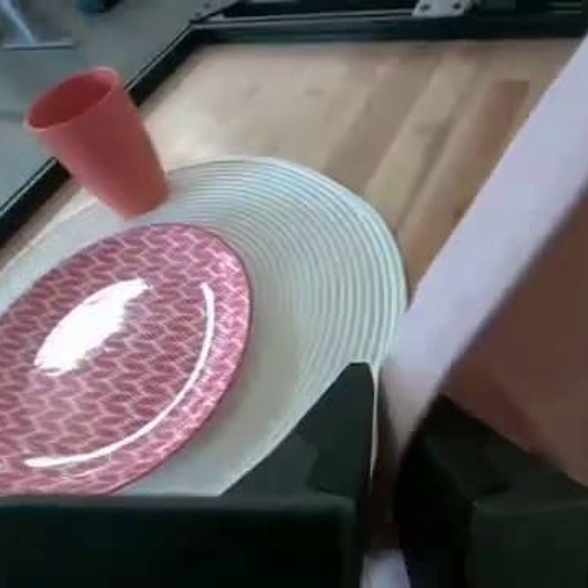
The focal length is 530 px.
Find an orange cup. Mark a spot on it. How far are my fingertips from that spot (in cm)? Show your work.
Where the fingertips would meet: at (373, 391), depth ≈ 11.0 cm
Orange cup: at (82, 120), depth ≈ 38.2 cm
Ahead = object depth - fingertip depth = 38.2 - 11.0 = 27.2 cm
Right of the fingertips ≈ -18.6 cm
Down from the fingertips ≈ -14.9 cm
Distance = √(ahead² + right² + down²) = √(27.2² + (-18.6)² + (-14.9)²) = 36.2 cm
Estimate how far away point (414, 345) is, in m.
0.086
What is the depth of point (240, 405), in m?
0.319
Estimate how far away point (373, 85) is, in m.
0.501
